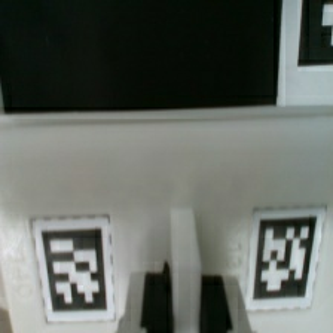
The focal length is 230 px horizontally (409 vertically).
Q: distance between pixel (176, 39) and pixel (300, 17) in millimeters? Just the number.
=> 69
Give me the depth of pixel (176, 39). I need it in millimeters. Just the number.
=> 128
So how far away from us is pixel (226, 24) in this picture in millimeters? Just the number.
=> 128
